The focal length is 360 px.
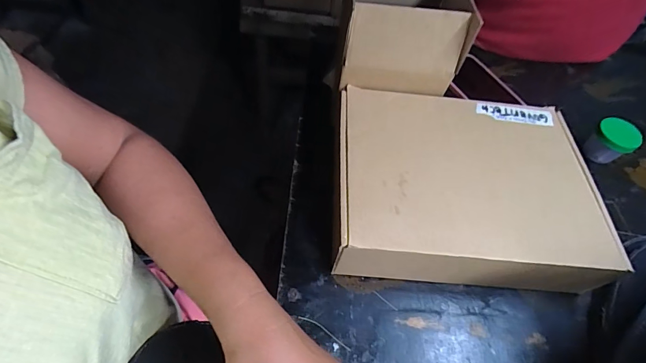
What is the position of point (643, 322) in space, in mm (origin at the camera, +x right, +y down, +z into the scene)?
(248, 108, 286)

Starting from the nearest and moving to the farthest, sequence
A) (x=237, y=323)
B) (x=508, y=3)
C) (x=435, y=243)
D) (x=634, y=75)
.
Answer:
(x=237, y=323), (x=435, y=243), (x=508, y=3), (x=634, y=75)

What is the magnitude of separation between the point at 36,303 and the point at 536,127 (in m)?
0.48

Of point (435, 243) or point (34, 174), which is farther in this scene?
point (435, 243)

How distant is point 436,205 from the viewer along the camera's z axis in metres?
0.35

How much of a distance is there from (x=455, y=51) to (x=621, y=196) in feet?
0.98

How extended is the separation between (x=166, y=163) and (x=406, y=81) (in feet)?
0.92

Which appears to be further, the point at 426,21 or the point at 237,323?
the point at 426,21

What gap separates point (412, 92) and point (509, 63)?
27.4 centimetres

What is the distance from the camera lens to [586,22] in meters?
0.53

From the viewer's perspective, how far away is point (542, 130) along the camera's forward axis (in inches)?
16.70

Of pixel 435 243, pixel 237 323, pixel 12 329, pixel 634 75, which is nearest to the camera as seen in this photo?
pixel 12 329

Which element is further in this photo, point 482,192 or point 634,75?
point 634,75

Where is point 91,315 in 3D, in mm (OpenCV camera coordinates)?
(-131, 75, 199)

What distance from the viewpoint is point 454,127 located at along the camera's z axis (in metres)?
0.41

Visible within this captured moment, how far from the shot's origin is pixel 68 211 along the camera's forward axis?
7.58 inches

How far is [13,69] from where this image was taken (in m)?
0.21

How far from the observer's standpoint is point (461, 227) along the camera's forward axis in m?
0.34

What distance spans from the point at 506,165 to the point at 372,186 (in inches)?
6.14

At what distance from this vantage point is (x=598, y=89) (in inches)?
23.02

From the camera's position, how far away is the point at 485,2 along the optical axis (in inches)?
22.01

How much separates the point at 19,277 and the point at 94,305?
0.04 m

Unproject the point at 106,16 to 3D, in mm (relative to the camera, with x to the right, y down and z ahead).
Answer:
(-1026, -783, 1643)
